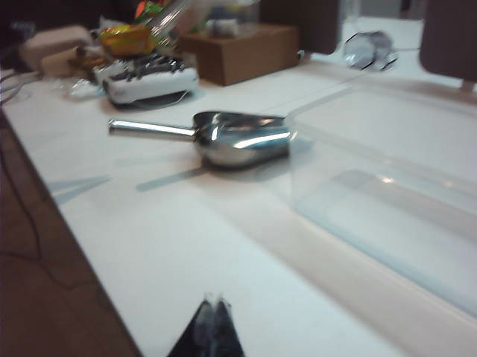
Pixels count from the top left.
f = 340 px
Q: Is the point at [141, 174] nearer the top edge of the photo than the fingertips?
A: yes
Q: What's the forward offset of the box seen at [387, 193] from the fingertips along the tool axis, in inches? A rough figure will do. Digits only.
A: 10
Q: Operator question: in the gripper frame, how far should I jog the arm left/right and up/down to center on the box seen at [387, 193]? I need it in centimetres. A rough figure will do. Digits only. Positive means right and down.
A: [16, 13]
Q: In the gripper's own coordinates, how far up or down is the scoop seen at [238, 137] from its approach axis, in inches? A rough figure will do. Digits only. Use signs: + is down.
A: 4
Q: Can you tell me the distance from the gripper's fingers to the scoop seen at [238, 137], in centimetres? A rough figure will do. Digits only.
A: 33
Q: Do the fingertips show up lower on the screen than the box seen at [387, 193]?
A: yes
